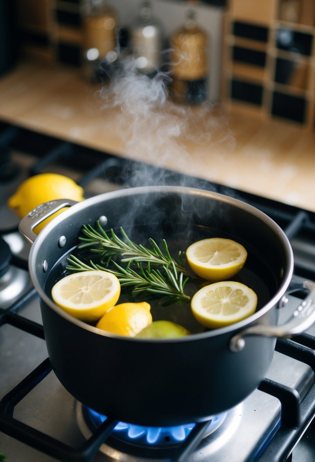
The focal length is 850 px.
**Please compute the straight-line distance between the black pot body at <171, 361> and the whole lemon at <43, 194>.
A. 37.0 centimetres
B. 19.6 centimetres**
A.

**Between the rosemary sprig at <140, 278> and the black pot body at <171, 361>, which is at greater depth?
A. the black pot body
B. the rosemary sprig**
B.

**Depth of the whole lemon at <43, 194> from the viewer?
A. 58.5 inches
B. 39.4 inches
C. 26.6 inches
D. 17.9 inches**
B.

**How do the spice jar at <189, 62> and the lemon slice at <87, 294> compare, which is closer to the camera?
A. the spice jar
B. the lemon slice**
B.

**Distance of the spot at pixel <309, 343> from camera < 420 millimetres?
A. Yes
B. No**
B.

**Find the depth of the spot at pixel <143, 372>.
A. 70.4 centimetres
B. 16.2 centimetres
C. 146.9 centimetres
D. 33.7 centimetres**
A.

